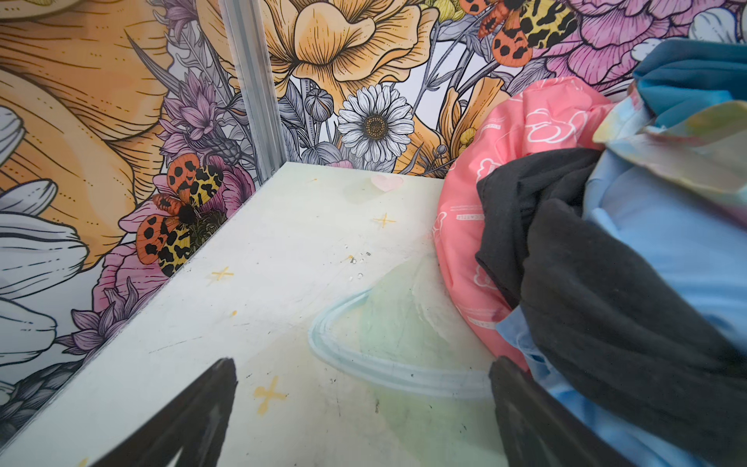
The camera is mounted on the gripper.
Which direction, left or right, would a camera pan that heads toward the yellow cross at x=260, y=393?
left
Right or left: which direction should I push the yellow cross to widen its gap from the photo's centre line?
left
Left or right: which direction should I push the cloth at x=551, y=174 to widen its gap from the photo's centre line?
right
